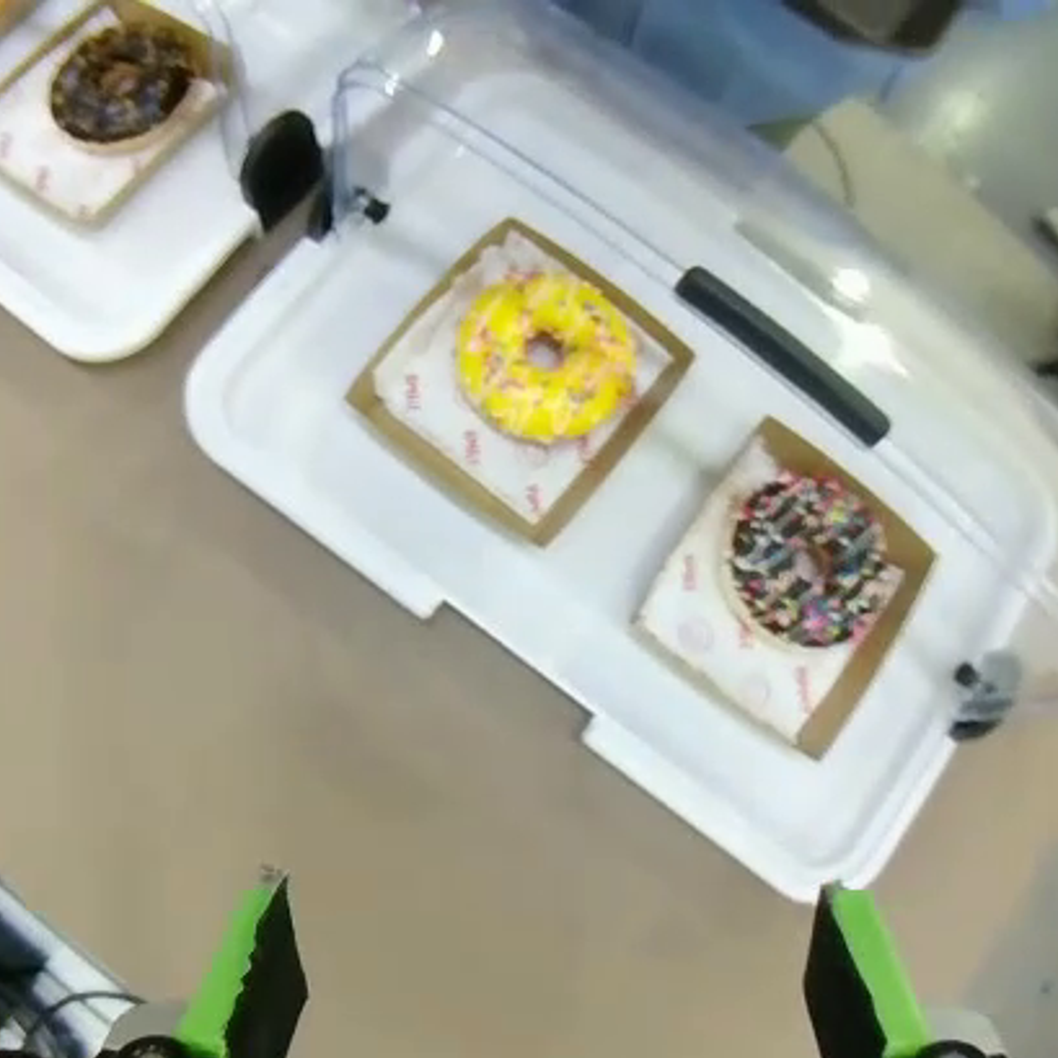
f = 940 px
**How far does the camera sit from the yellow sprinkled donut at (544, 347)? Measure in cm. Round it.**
50 centimeters.

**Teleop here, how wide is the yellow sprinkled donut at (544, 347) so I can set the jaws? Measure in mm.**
93 millimeters.

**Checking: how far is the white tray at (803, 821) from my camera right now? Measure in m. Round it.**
0.50 meters.

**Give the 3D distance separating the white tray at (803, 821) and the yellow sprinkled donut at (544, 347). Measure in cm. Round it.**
30 centimeters.

